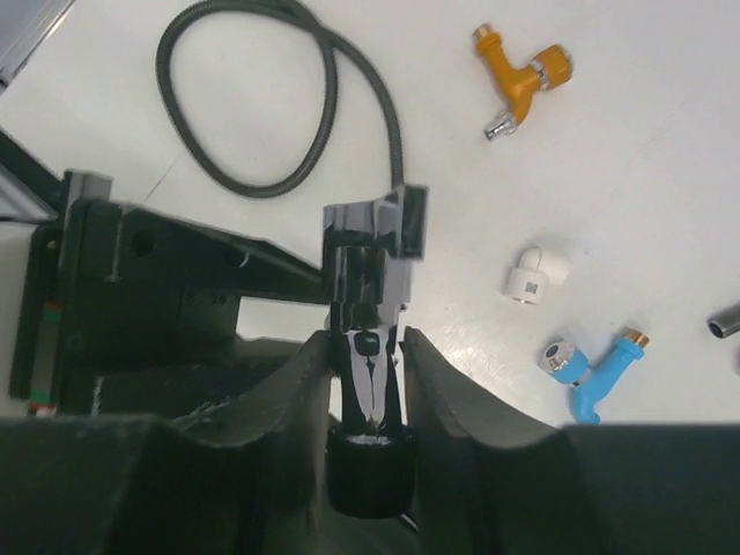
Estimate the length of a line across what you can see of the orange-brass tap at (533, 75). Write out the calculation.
True size: about 7.3 cm
Edge pixels: (494, 81), (571, 71)
Size in pixels = sqrt((571 - 494)^2 + (81 - 71)^2) = 78 px
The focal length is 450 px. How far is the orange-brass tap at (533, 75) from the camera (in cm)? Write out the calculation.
Distance from the camera = focal length * true size / size in pixels = 450 * 7.3 / 78 = 42.1 cm
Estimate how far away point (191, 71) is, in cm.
49.3
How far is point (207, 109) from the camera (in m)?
0.491
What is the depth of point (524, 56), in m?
0.474
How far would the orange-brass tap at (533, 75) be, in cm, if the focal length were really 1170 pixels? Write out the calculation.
Distance from the camera = focal length * true size / size in pixels = 1170 * 7.3 / 78 = 109.5 cm
